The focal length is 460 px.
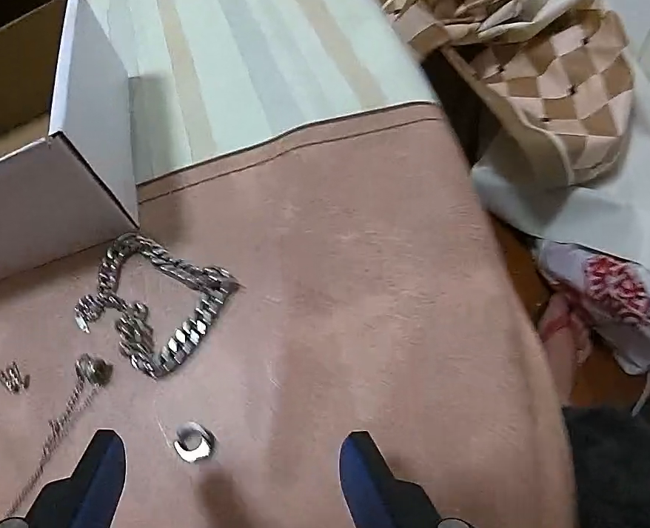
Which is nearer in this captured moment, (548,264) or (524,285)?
(548,264)

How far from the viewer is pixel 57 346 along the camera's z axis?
0.558ft

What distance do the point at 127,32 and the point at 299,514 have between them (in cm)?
30.1

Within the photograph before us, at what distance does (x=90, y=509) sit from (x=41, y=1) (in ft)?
5.81

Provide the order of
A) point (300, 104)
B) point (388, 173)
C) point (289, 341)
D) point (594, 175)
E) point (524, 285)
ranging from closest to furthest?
point (289, 341) < point (388, 173) < point (300, 104) < point (594, 175) < point (524, 285)

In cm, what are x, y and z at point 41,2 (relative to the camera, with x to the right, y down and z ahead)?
(-92.4, -98.3, 120.2)

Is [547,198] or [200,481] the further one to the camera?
[547,198]

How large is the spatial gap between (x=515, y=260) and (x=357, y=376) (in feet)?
1.85

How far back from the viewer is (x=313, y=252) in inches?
7.19

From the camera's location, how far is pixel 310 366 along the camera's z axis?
6.42 inches

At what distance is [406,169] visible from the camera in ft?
0.65

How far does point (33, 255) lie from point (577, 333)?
608mm

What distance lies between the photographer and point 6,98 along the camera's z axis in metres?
0.21

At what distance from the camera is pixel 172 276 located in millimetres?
181

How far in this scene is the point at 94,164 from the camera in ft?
0.50

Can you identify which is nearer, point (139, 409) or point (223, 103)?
point (139, 409)

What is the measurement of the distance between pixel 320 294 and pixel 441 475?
81mm

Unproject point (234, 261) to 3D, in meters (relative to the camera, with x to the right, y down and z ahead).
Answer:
(-0.036, -0.001, 0.183)

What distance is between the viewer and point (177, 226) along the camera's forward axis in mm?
192

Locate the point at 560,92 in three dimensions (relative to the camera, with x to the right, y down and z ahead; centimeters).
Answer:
(32.7, -23.6, 53.1)

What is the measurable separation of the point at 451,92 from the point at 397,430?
22.51 inches

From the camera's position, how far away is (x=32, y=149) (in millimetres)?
129

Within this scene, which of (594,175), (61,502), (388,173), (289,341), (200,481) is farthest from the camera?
(594,175)
